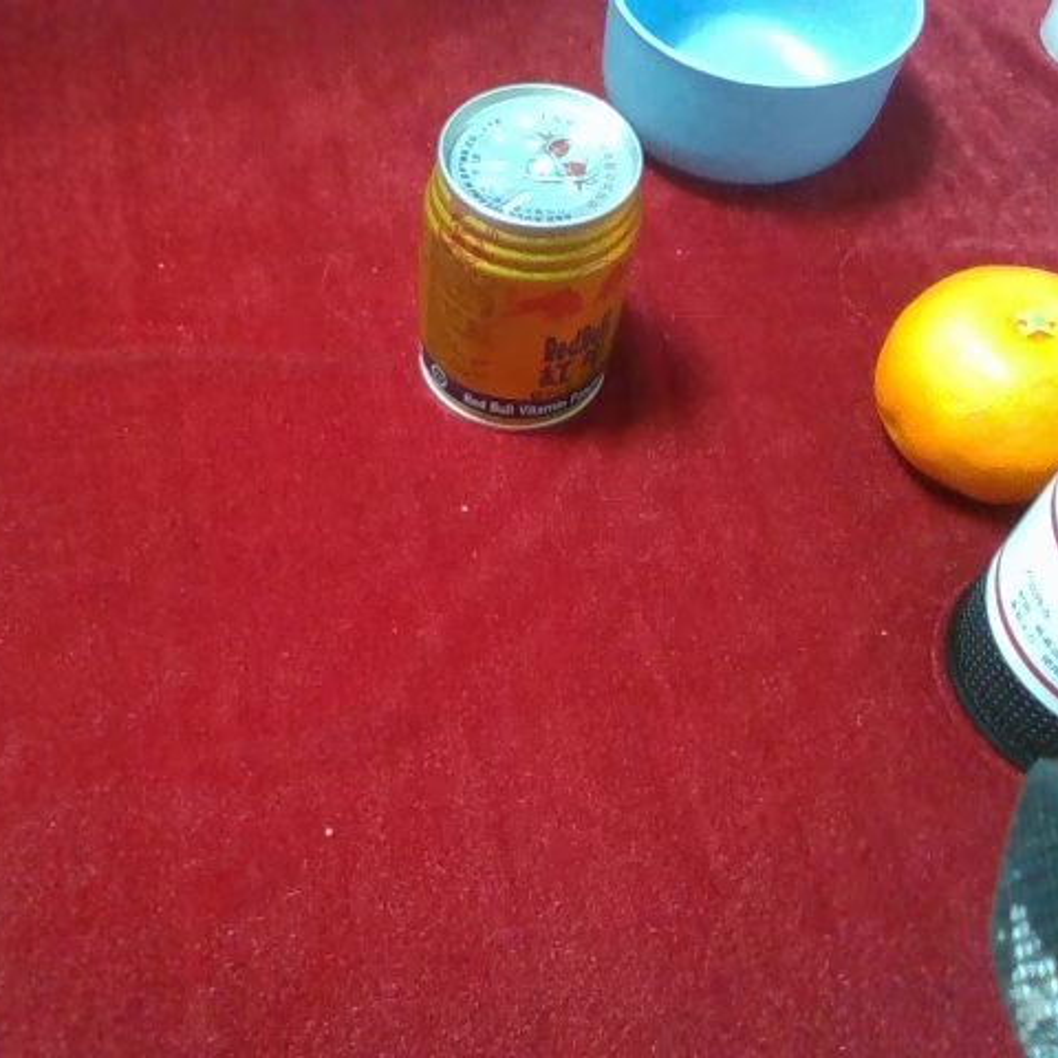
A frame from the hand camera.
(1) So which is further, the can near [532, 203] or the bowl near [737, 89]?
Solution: the bowl
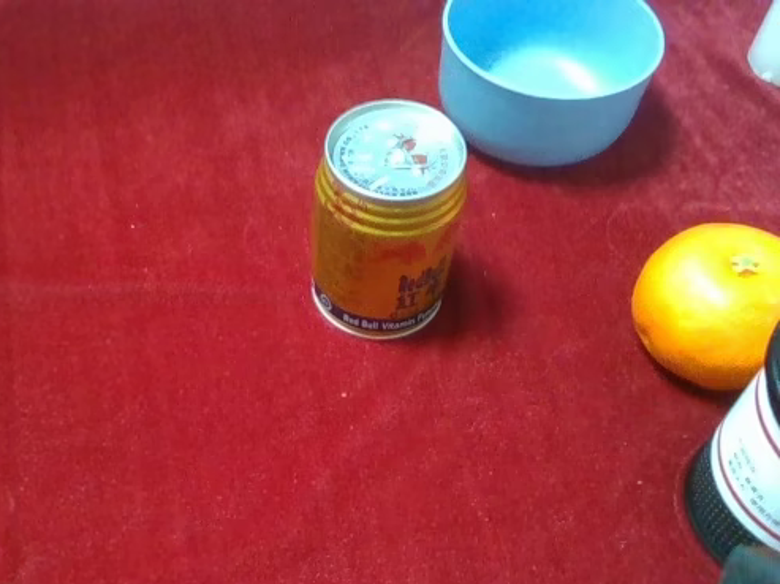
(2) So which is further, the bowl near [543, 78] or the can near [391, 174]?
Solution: the bowl
